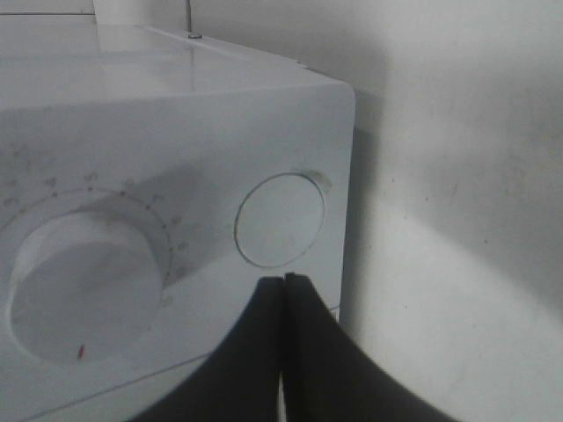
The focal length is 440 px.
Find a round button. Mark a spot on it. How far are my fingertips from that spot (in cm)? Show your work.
Where the fingertips would meet: at (282, 308), depth ≈ 12.0 cm
Round button: at (280, 221), depth ≈ 15.2 cm
Forward = object depth - fingertip depth = 15.2 - 12.0 = 3.2 cm
Right of the fingertips ≈ -0.1 cm
Down from the fingertips ≈ -2.2 cm
Total distance = sqrt(forward^2 + right^2 + down^2) = sqrt(3.2^2 + (-0.1)^2 + (-2.2)^2) = 3.9 cm
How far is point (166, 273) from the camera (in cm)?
13.8
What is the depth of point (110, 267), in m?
0.113
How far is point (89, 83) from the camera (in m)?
0.134
